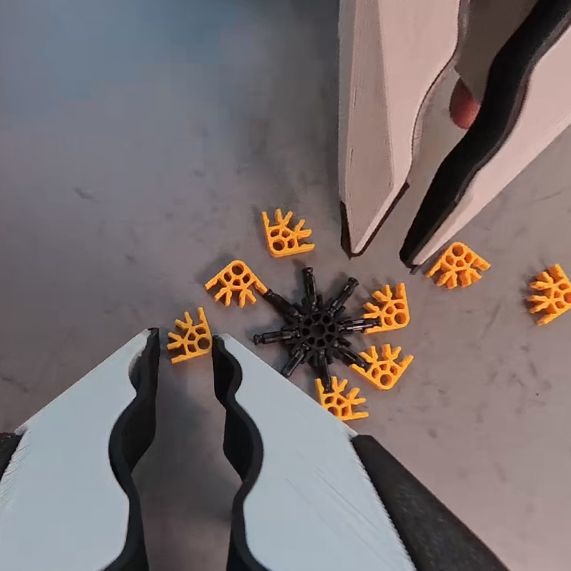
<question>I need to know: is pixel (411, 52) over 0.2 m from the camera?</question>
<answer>Nope.</answer>
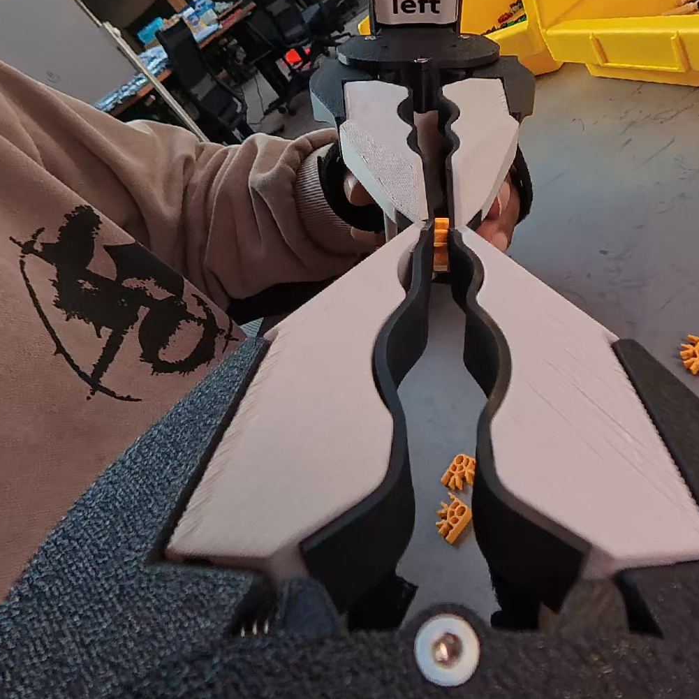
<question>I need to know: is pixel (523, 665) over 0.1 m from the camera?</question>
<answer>Nope.</answer>
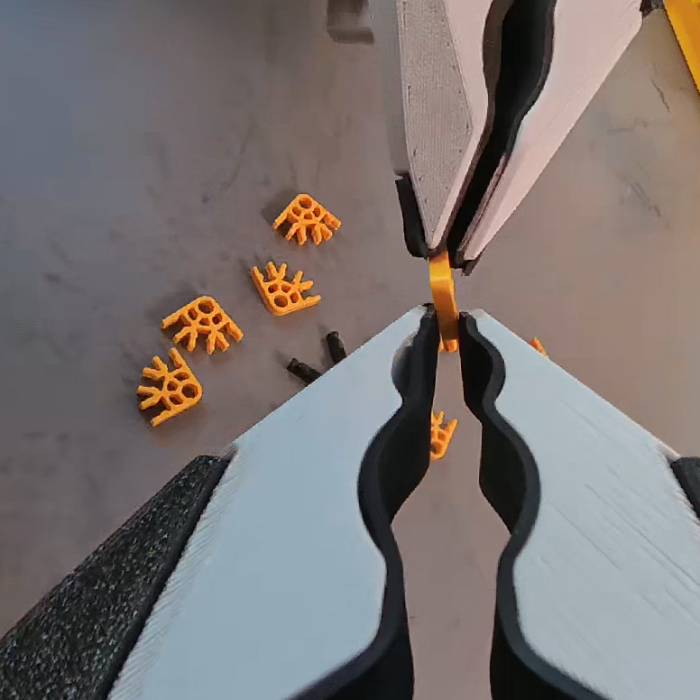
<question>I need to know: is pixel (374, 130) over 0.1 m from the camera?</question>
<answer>Yep.</answer>
